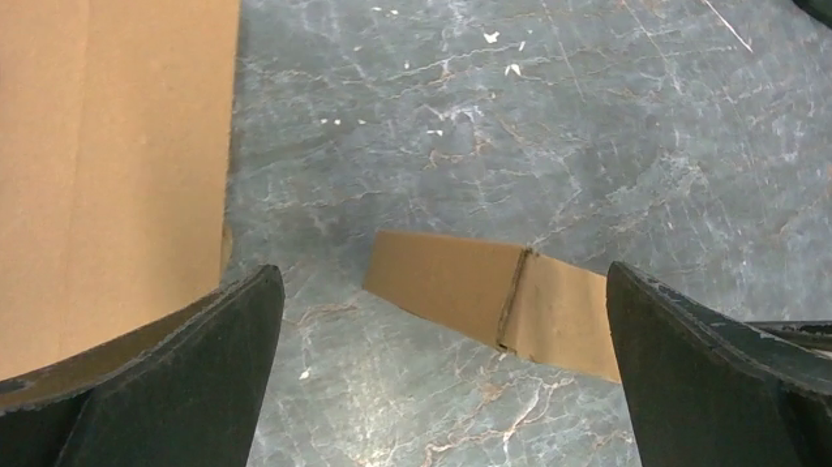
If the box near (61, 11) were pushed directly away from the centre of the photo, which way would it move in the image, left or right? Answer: left
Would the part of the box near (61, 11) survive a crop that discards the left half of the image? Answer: no
